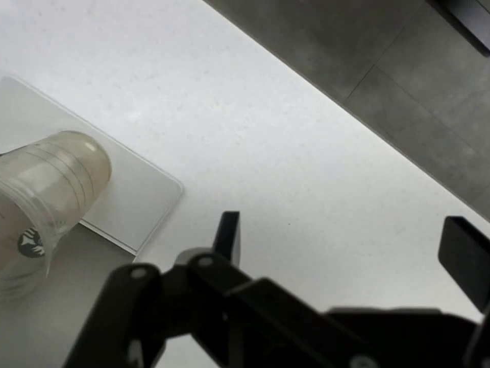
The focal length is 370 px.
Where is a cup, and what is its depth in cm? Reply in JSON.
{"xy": [59, 178], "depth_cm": 26.5}
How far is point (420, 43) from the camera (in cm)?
114.7
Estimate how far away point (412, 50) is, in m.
1.154
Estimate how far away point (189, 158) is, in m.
0.371
